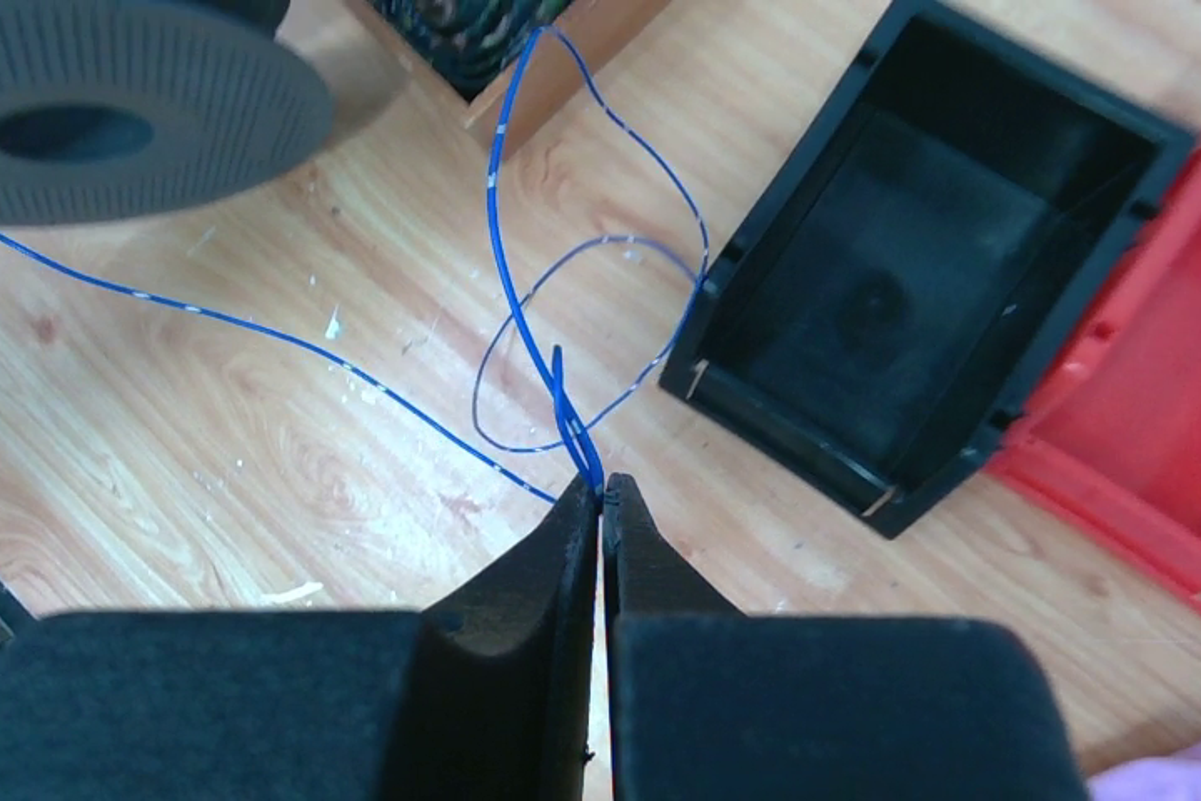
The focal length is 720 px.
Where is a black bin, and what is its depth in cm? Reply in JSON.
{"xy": [958, 201], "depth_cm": 33.4}
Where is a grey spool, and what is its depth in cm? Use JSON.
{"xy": [129, 107], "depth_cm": 26.5}
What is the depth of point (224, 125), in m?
0.297
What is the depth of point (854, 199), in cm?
34.0
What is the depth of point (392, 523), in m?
0.361
